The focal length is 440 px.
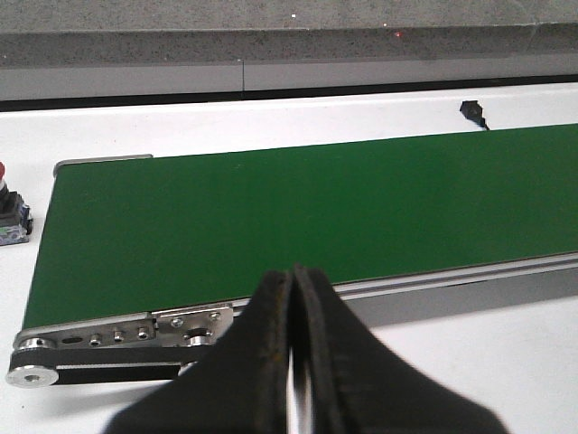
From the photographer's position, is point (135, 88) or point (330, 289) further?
point (135, 88)

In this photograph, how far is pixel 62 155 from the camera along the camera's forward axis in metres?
0.481

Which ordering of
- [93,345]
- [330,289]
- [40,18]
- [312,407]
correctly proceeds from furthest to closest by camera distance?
[40,18] → [93,345] → [330,289] → [312,407]

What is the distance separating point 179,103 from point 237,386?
0.539 m

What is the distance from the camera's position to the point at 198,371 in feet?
0.224

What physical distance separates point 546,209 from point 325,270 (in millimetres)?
202

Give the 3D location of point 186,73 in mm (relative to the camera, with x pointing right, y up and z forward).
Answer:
(-126, 150, 542)

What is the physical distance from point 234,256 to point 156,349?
7.9 cm

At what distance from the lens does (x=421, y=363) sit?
343mm

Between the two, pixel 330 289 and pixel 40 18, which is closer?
pixel 330 289

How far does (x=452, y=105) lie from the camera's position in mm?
598

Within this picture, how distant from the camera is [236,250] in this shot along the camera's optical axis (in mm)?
324

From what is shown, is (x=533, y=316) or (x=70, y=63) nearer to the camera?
(x=533, y=316)

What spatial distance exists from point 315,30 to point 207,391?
51.2 cm

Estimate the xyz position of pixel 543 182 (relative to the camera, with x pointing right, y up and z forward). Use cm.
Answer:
(22.5, 1.3, 39.7)

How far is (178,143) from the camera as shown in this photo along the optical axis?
1.672 ft

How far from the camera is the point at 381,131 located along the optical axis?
549mm

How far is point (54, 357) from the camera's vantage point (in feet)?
0.862

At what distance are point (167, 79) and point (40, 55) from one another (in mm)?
136

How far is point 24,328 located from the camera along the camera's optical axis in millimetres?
272

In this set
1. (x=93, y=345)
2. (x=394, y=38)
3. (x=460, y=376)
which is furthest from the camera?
(x=394, y=38)

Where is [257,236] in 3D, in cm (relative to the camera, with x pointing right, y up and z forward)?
(-2.4, -3.0, 33.5)

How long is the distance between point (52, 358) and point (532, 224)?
35.6 cm
